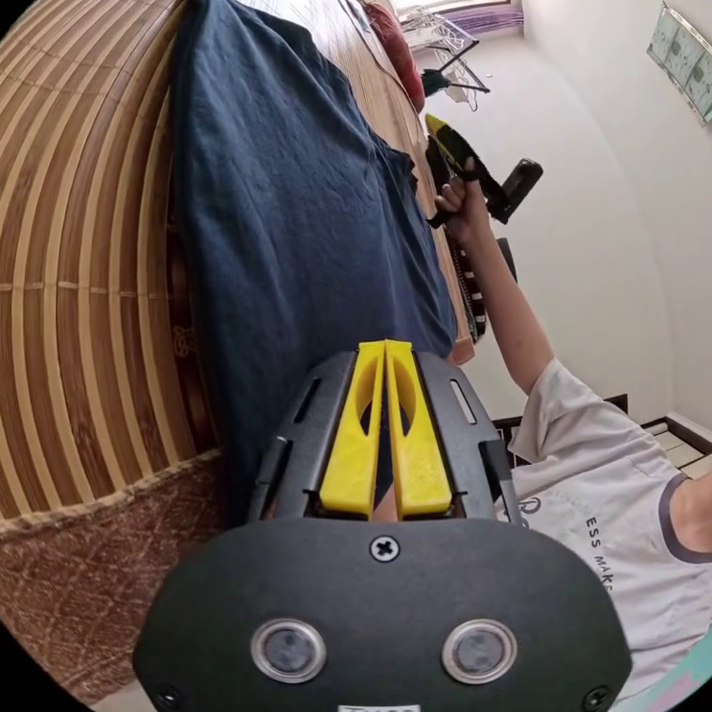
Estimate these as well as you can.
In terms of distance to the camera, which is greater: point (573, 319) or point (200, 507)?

point (573, 319)

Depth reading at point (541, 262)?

around 9.0 feet

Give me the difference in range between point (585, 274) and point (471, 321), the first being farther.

around 3.8 feet

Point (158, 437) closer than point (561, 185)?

yes

